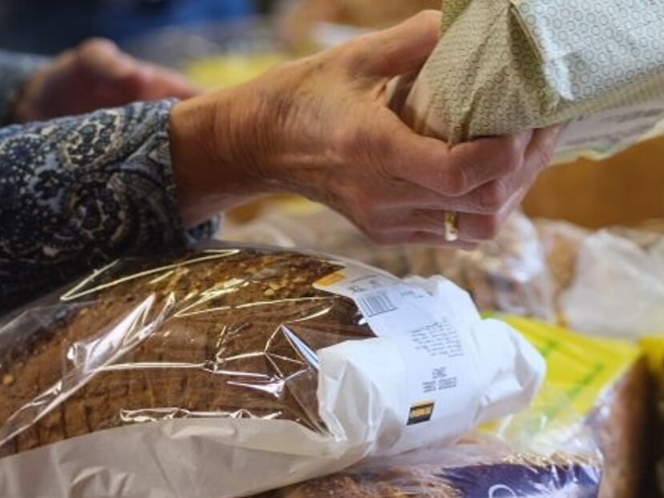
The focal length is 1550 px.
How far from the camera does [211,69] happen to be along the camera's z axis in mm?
2595

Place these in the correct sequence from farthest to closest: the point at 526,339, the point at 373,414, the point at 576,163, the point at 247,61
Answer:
1. the point at 247,61
2. the point at 576,163
3. the point at 526,339
4. the point at 373,414

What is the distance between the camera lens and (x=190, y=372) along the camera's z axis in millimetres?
909

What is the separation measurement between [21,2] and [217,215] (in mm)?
1999

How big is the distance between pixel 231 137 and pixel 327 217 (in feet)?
1.29

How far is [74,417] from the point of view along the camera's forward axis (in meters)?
0.92

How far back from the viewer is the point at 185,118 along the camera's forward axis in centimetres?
100

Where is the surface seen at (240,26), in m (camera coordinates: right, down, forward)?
(-0.18, -0.43, 3.02)

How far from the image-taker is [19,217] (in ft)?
3.23

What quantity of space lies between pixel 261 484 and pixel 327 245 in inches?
18.5

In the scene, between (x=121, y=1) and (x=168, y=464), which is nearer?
(x=168, y=464)

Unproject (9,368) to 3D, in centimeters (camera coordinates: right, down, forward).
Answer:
(-20, 8, 97)

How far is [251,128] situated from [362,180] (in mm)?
83

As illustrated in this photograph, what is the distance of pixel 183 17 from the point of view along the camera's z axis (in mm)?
3096

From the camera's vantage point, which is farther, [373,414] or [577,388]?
[577,388]

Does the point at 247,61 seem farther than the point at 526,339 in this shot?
Yes

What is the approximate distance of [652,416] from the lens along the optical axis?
4.10 feet

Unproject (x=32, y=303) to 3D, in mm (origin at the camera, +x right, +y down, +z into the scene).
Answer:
(-197, 36, 1015)

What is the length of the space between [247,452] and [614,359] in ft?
1.38

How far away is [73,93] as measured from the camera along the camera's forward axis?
1542 mm

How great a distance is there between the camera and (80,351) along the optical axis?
95 cm

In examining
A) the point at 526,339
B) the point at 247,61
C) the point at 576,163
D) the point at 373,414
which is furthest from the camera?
the point at 247,61

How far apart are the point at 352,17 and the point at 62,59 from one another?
1584 mm
